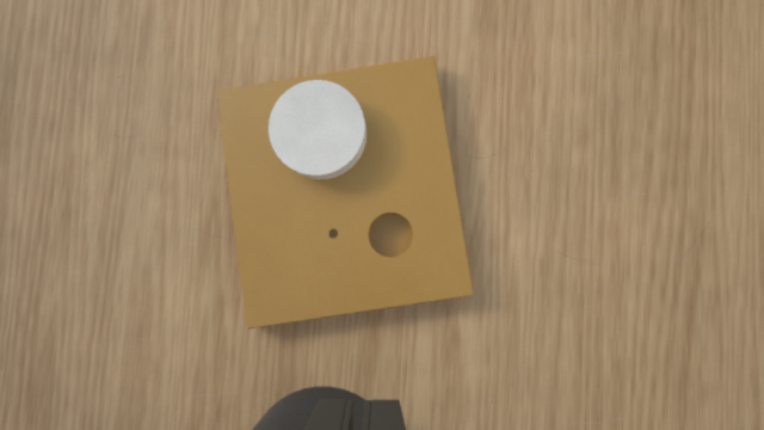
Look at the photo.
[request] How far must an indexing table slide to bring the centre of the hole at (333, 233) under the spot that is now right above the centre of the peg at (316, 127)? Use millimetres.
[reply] 52 mm
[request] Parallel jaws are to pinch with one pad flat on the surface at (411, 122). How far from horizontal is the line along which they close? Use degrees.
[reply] 90 deg
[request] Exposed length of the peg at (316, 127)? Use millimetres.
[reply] 15 mm
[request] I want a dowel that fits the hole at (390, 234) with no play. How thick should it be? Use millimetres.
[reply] 23 mm
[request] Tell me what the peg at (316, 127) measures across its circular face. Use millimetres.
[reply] 47 mm
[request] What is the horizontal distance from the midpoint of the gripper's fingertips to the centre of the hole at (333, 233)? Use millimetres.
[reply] 64 mm
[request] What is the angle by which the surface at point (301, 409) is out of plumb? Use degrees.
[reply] 0 deg
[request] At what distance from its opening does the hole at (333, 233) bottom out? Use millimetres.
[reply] 4 mm
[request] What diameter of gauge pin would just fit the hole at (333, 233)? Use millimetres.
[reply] 5 mm
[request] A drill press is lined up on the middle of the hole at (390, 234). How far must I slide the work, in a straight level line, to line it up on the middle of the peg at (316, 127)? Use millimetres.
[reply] 64 mm
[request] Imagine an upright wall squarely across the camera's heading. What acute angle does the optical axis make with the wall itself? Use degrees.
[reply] 5 deg
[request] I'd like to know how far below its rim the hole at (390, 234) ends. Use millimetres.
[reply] 11 mm
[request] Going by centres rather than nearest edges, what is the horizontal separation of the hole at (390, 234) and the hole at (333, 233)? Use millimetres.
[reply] 29 mm
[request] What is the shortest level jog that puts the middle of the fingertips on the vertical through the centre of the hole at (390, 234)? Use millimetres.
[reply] 61 mm
